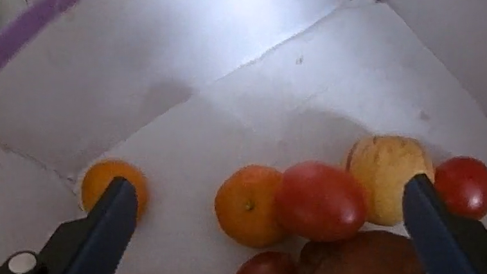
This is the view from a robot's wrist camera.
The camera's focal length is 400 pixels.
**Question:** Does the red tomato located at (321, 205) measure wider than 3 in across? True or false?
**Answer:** False

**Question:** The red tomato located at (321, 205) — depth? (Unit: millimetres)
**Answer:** 152 mm

